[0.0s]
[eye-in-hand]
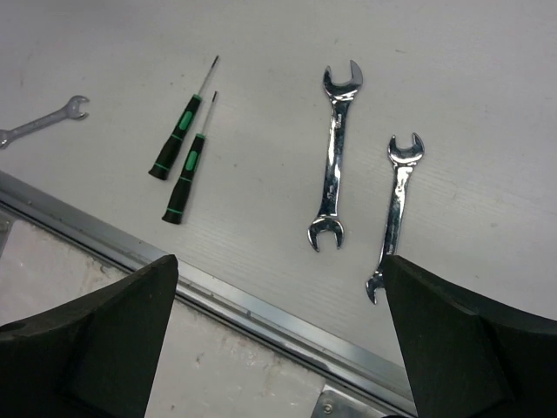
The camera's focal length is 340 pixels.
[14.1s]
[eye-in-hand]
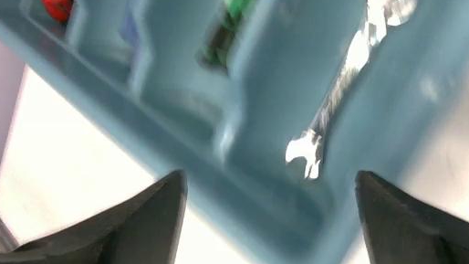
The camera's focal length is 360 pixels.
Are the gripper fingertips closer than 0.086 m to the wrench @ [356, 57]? no
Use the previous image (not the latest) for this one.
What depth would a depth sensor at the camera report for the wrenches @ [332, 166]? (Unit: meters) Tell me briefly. Along the camera's viewing axis, the wrenches @ [332, 166] is 0.33 m out.
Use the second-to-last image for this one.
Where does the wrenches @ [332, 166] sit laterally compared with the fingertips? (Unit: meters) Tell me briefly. Laterally, the wrenches @ [332, 166] lies away from the gripper tips by 0.05 m right.
